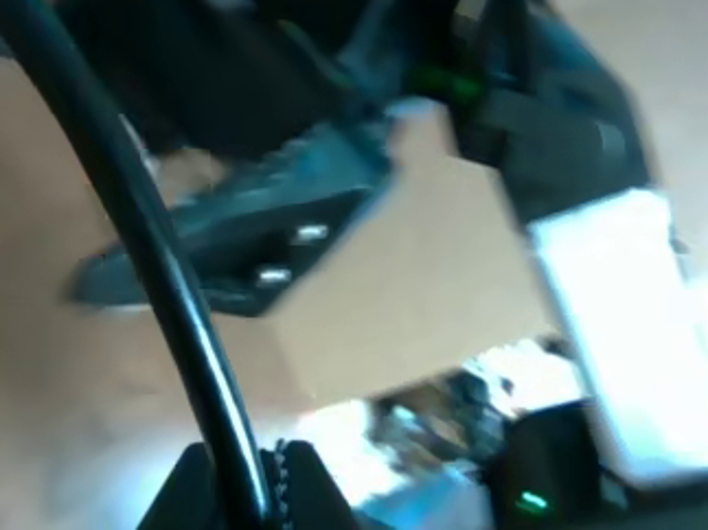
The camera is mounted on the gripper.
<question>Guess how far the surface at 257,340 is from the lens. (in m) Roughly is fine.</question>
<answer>1.04 metres</answer>
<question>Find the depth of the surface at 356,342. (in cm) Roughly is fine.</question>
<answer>110 centimetres</answer>
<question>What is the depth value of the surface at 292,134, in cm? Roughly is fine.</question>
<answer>20 centimetres</answer>
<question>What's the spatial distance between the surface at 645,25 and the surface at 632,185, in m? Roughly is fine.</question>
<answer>0.73 metres</answer>
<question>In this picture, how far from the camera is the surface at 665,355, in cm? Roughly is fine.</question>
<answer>34 centimetres</answer>
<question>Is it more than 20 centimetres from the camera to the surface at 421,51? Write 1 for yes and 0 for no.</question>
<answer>1</answer>
